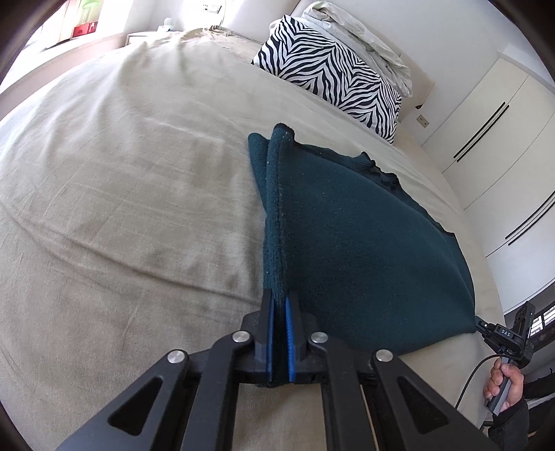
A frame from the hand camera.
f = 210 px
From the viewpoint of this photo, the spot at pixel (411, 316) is 7.4 inches away.
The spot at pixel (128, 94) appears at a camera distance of 6.7 inches.
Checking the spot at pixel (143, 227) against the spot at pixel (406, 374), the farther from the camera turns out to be the spot at pixel (143, 227).
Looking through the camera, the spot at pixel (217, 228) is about 5.7 inches away.
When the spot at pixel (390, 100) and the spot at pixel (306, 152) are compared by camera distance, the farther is the spot at pixel (390, 100).
